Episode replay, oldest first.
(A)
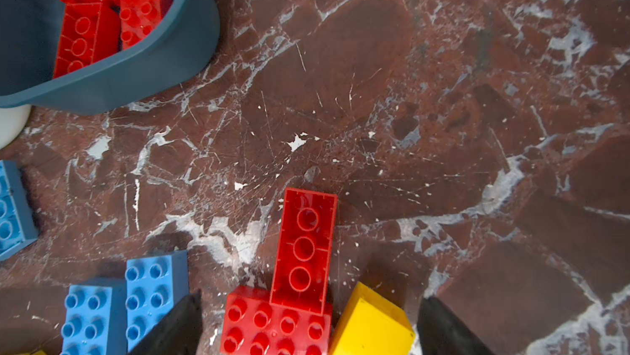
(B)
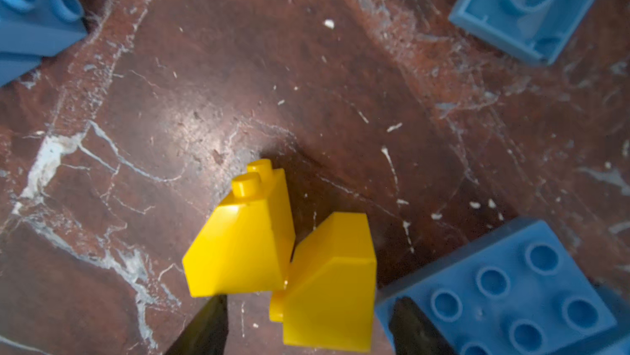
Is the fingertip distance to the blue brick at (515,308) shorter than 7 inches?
yes
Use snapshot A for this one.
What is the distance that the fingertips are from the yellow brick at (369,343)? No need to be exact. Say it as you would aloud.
three inches
